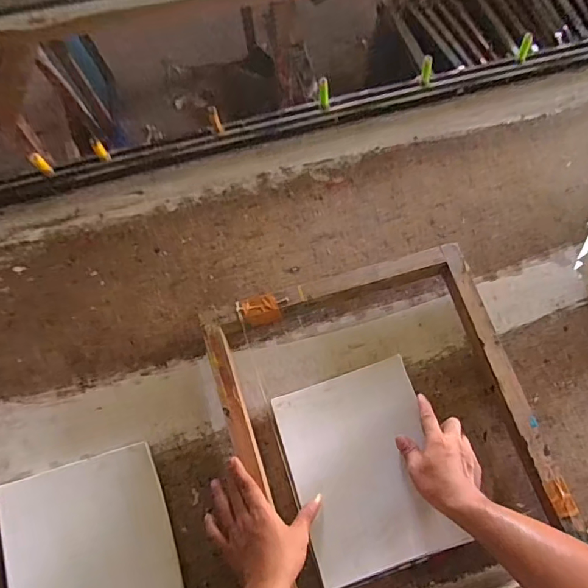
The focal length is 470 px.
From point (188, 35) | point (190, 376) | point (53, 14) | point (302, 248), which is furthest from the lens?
point (188, 35)

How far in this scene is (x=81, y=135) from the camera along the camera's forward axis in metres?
1.819

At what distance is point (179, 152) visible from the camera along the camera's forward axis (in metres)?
0.857

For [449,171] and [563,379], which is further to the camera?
[449,171]

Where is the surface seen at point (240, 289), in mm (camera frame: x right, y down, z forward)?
(-78, -1, 764)

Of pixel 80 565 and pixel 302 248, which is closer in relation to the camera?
pixel 80 565

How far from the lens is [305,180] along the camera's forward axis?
840 millimetres

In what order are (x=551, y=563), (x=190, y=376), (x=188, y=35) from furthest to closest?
(x=188, y=35), (x=190, y=376), (x=551, y=563)

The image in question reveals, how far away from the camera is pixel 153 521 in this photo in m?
0.608

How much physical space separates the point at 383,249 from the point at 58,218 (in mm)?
520

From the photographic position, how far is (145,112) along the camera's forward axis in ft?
6.497

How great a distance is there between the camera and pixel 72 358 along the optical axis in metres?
0.736

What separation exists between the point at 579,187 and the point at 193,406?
2.348ft

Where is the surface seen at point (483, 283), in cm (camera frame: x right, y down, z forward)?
(29.8, -1.4, 71.9)

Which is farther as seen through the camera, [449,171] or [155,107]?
[155,107]

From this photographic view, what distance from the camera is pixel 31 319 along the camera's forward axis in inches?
30.19

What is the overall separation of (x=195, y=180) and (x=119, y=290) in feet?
0.730

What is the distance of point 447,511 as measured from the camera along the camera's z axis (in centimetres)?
50.7

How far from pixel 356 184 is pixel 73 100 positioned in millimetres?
1257

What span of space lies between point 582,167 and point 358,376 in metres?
0.536

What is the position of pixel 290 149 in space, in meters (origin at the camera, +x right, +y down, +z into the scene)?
(0.002, -0.235, 0.860)

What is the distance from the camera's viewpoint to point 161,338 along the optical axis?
2.435 ft

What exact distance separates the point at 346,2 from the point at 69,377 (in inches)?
66.19
